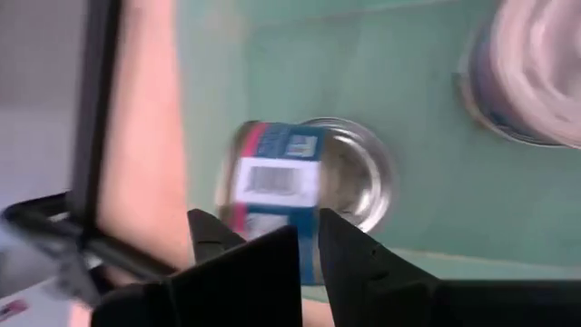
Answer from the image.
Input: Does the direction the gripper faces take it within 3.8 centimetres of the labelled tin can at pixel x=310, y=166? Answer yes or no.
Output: Yes.
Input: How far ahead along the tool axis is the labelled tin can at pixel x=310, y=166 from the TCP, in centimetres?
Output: 0.7
